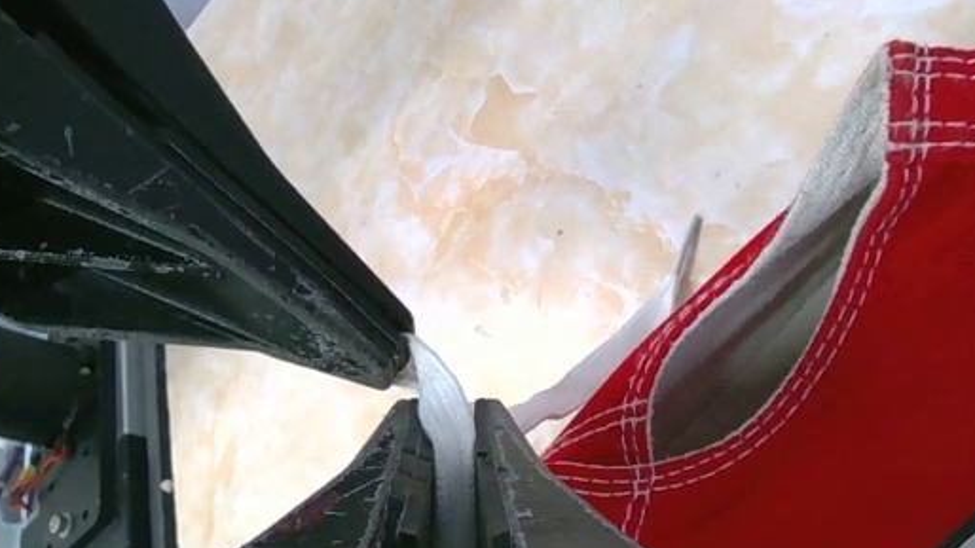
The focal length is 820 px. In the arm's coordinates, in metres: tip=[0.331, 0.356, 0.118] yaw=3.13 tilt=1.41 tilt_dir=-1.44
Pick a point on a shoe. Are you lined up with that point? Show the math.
Shoe: at (938, 365)
Spot straight below the gripper: (703, 518)
Offset right in the image ≈ 0.073 m
Offset up in the image ≈ 0.002 m
Image right, in the arm's axes = (cos(yaw), sin(yaw)) = (cos(3.13), sin(3.13)) = (-1.000, 0.012)
Image up, in the arm's axes = (-sin(yaw), cos(yaw)) = (-0.012, -1.000)
Move = offset right · image right + offset up · image up = 0.073 · (-1.000, 0.012) + 0.002 · (-0.012, -1.000) = (-0.073, -0.001) m
Target = tip + move = (0.331, 0.356) + (-0.073, -0.001) = (0.258, 0.355) m
Distance to move = √((-0.073)² + (-0.001)²) = 0.073 m
Lined up (within 0.02 m)? 0.073 ≥ 0.02, so no
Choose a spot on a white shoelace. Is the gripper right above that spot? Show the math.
White shoelace: at (441, 421)
Spot straight below the gripper: (703, 518)
Offset right in the image ≈ 0.012 m, after correcting for the viewing angle (in raw pixels, the point is left of the landing spot)
Offset up in the image ≈ -0.008 m, after correcting for the viewing angle (in raw pixels, the point is above the landing spot)
Image right, in the arm's axes = (cos(yaw), sin(yaw)) = (cos(3.13), sin(3.13)) = (-1.000, 0.012)
Image up, in the arm's axes = (-sin(yaw), cos(yaw)) = (-0.012, -1.000)
Move = offset right · image right + offset up · image up = 0.012 · (-1.000, 0.012) + (-0.008) · (-0.012, -1.000) = (-0.012, 0.008) m
Target = tip + move = (0.331, 0.356) + (-0.012, 0.008) = (0.319, 0.364) m
Distance to move = √((-0.012)² + 0.008²) = 0.014 m
Lined up (within 0.02 m)? 0.014 < 0.02, so yes
